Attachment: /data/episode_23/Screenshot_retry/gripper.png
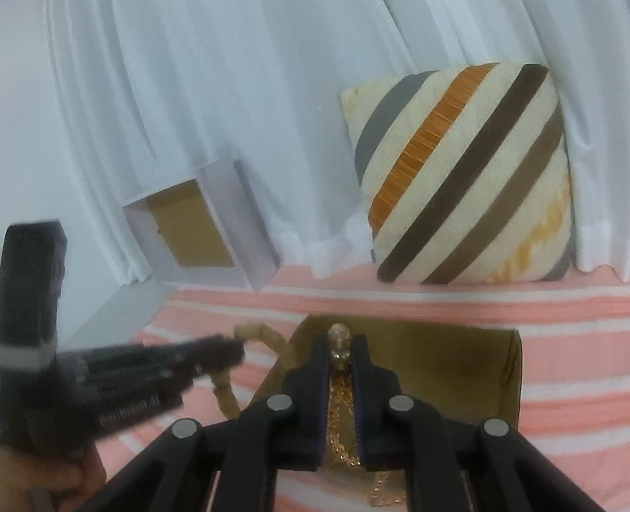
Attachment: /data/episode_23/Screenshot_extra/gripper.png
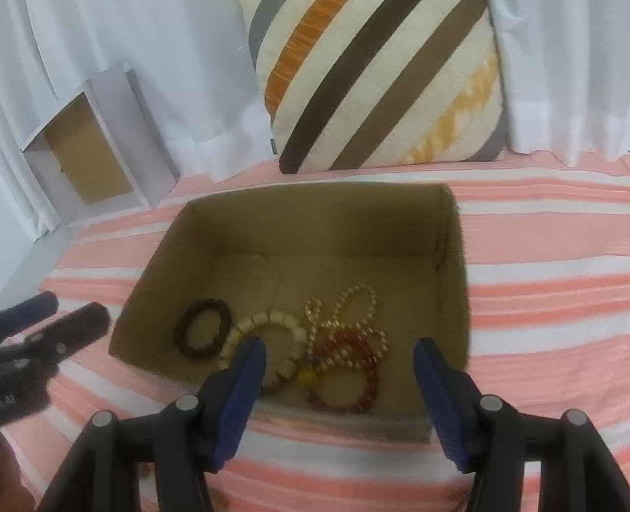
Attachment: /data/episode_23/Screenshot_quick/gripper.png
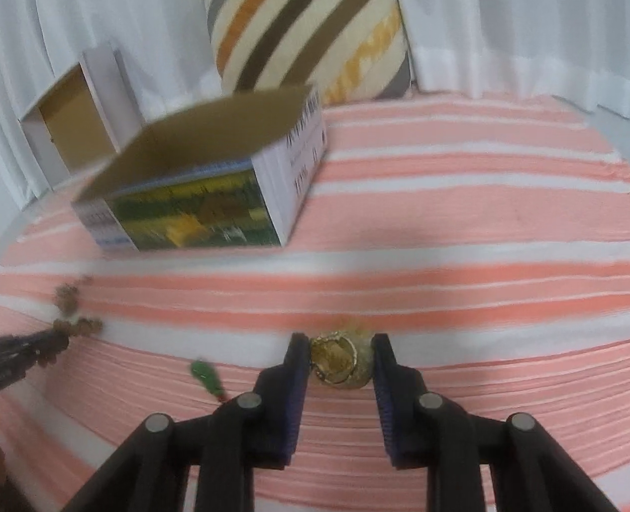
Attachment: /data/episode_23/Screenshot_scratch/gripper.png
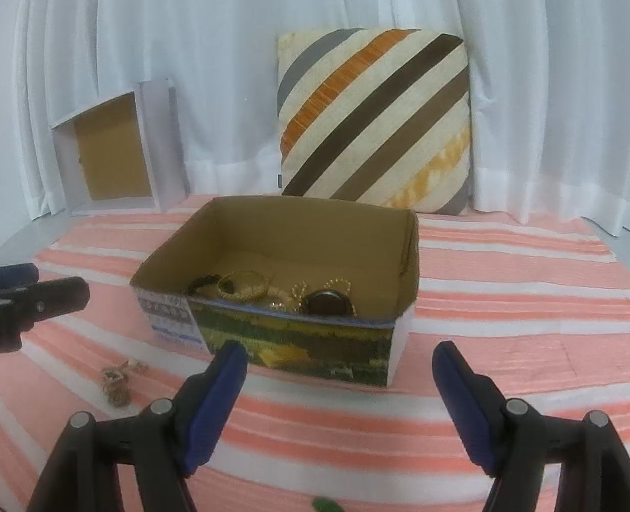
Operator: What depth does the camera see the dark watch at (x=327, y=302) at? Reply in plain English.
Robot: Approximately 303 millimetres.
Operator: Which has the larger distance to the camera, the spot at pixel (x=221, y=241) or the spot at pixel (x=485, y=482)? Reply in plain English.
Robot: The spot at pixel (x=221, y=241), by depth.
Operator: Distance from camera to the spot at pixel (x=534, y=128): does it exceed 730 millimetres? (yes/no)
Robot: no
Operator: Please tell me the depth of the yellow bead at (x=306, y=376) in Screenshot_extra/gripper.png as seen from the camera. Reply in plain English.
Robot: Around 240 millimetres.
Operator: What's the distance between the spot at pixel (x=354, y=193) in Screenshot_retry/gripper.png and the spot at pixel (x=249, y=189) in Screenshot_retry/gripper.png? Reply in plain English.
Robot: approx 254 millimetres
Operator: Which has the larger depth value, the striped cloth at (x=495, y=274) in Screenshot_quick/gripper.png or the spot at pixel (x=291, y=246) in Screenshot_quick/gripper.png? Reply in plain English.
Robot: The spot at pixel (x=291, y=246) in Screenshot_quick/gripper.png is more distant.
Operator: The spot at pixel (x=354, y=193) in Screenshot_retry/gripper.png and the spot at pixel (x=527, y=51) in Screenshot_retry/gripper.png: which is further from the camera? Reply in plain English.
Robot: The spot at pixel (x=354, y=193) in Screenshot_retry/gripper.png is further away.
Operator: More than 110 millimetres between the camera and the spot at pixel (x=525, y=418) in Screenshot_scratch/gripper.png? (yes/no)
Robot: no
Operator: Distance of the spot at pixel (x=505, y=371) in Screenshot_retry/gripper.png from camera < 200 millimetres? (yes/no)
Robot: no
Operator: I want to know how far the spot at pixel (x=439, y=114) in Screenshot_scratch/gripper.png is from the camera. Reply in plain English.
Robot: I'd say 486 millimetres.
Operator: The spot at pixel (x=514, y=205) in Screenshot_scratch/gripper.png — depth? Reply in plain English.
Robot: 509 millimetres, roughly.
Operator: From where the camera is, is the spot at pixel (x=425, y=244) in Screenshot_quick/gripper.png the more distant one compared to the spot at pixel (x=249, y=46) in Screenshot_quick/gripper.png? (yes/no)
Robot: no
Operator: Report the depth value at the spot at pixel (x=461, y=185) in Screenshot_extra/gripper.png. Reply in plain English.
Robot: Maybe 387 millimetres.
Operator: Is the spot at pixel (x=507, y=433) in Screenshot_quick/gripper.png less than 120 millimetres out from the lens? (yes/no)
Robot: yes
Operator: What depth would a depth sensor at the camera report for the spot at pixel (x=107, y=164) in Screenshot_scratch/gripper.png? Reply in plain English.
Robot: 744 millimetres.
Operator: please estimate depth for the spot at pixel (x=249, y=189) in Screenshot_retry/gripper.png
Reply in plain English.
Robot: That's 701 millimetres.
